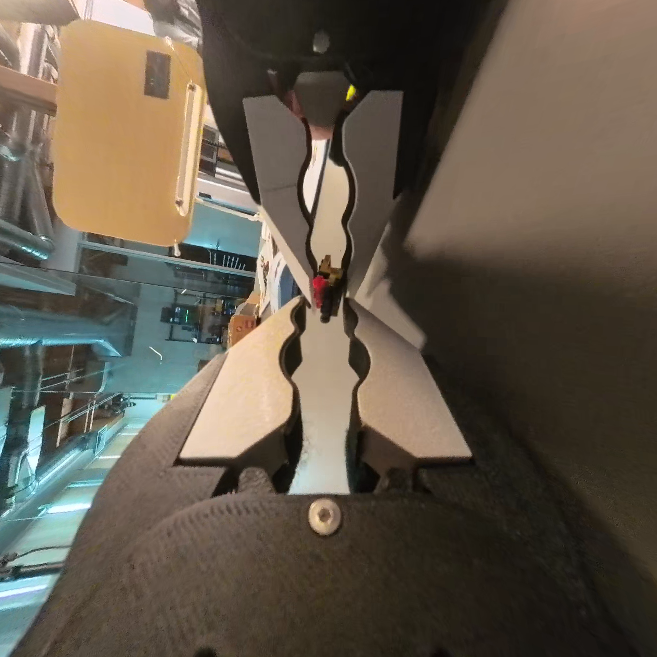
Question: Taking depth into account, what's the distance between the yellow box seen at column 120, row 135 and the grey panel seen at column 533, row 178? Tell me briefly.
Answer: Best guess: 25.8 inches.

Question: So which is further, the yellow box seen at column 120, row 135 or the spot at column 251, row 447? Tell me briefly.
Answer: Looks like the yellow box seen at column 120, row 135.

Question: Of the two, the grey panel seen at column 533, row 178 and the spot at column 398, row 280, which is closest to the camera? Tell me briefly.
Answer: It looks like the grey panel seen at column 533, row 178 is nearer.

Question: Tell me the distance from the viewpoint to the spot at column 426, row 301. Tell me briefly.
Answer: The camera is 4.9 inches from the spot at column 426, row 301.

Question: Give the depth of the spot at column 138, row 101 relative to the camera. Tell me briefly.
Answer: 18.9 inches or so.

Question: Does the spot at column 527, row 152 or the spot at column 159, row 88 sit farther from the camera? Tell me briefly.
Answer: The spot at column 159, row 88.

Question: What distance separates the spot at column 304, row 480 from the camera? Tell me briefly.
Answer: Around 9.0 inches.

